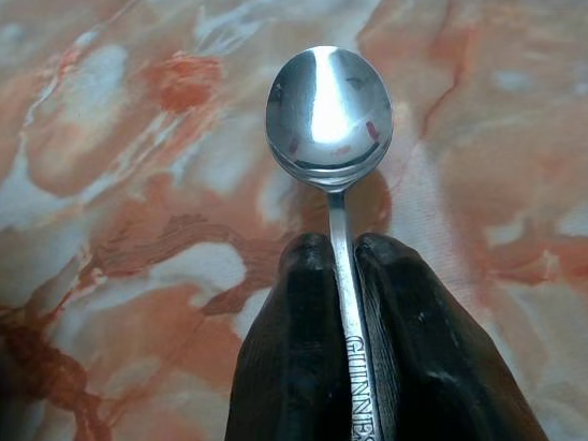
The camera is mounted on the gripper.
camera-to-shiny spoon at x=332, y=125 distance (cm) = 12.3
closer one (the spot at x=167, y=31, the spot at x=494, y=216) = spot at x=494, y=216
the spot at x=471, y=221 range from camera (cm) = 14.6
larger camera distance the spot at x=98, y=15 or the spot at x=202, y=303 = spot at x=98, y=15
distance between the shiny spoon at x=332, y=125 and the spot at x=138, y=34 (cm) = 17.6
